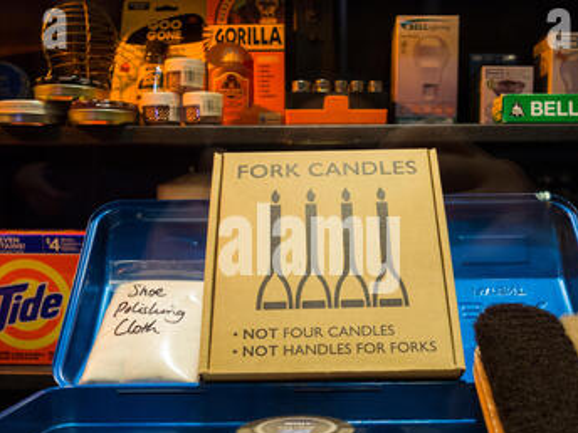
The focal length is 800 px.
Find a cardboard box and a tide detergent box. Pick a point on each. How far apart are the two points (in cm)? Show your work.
Cardboard box: pixel (328, 267), depth ≈ 59.7 cm
Tide detergent box: pixel (9, 294), depth ≈ 75.5 cm
Gap across the image ≈ 29.8 cm
Depth gap = 75.5 - 59.7 = 15.8 cm
Distance = sqrt(gap across the image^2 + depth gap^2) = sqrt(29.8^2 + 15.8^2) = 33.7 cm
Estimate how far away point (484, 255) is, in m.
0.706
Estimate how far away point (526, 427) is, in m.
0.464
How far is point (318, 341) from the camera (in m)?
0.573
